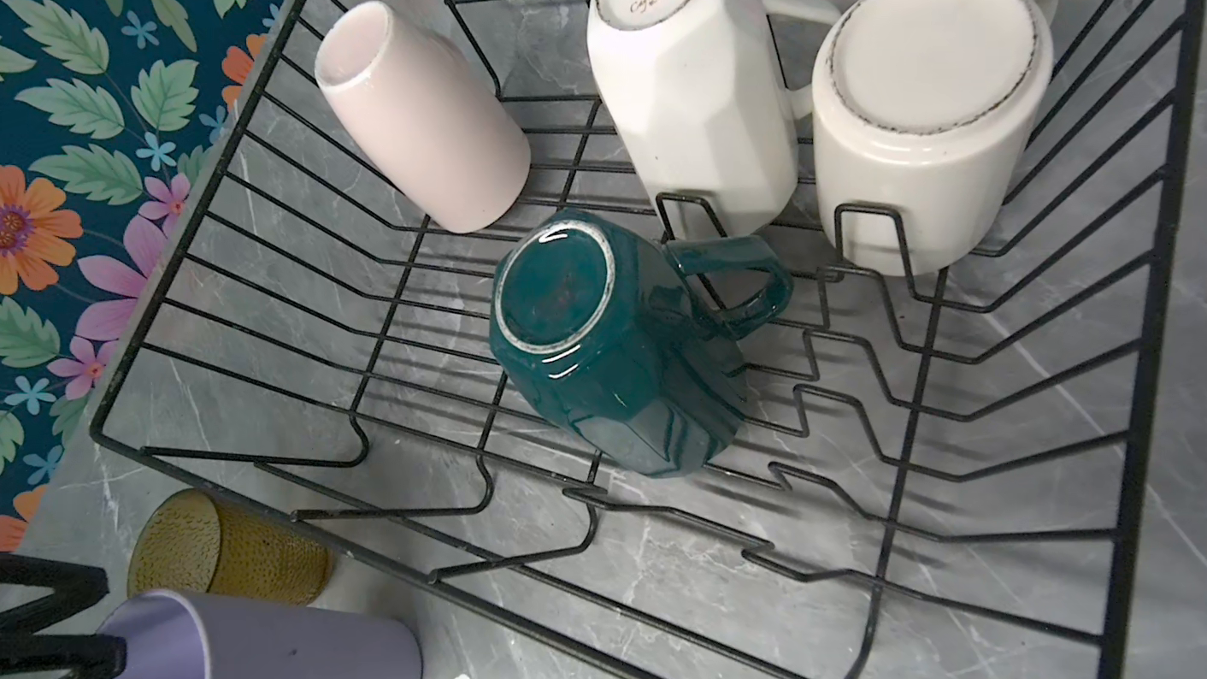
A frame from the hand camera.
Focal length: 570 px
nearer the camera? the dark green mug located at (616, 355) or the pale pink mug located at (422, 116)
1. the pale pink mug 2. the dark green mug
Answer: 2. the dark green mug
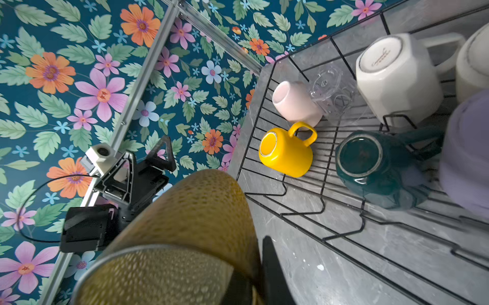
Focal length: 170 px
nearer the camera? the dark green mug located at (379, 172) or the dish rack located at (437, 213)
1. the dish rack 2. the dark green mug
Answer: 2. the dark green mug
